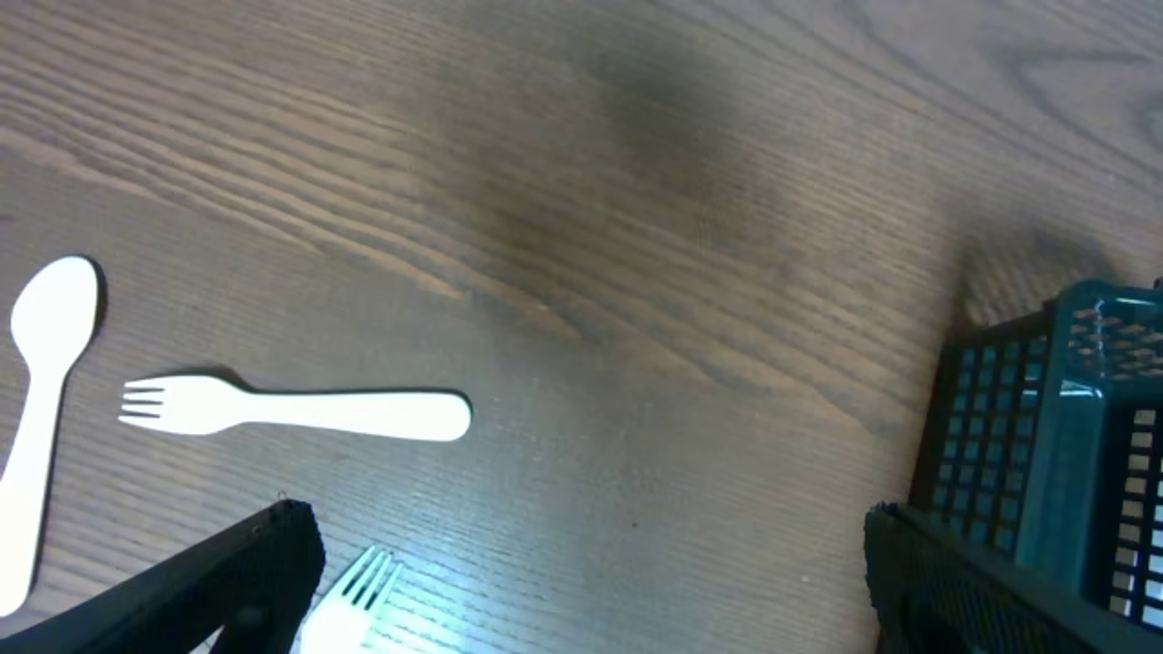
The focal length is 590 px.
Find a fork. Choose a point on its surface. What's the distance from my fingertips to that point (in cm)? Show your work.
Where the fingertips would meet: at (579, 537), depth ≈ 9.5 cm
Fork: at (195, 406), depth ≈ 27.5 cm
Ahead = object depth - fingertip depth = 27.5 - 9.5 = 18.0 cm
Right of the fingertips ≈ -18.2 cm
Down from the fingertips ≈ 0.3 cm
Straight-line distance = sqrt(ahead^2 + right^2 + down^2) = sqrt(18.0^2 + (-18.2)^2 + 0.3^2) = 25.6 cm
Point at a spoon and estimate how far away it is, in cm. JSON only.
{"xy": [55, 311], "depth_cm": 27.4}
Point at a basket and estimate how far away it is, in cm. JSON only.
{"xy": [1040, 460], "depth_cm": 24.0}
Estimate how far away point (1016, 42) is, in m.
0.364
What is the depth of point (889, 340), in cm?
32.6
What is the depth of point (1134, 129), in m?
0.366
